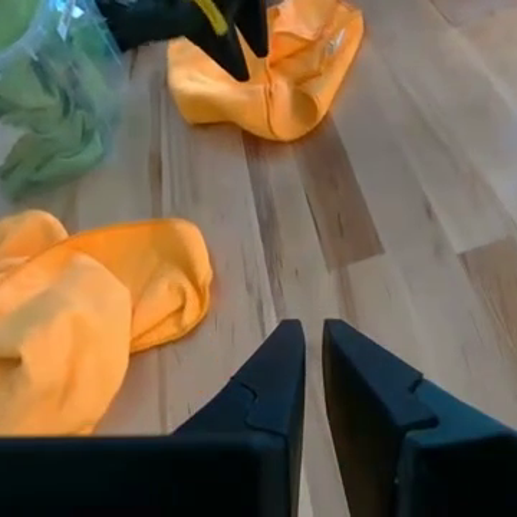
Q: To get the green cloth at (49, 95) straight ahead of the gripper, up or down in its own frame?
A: In the gripper's frame, the vertical direction toward the green cloth at (49, 95) is up.
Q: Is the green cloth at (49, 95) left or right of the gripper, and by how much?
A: 22.4cm to the left or so.
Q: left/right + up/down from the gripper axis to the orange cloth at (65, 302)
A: It's 16.2cm to the left and 9.2cm down in the gripper's frame.
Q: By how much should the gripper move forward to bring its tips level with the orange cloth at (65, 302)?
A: It's 20.9cm.
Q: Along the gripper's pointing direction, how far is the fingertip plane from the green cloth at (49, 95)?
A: 37.1cm or so.
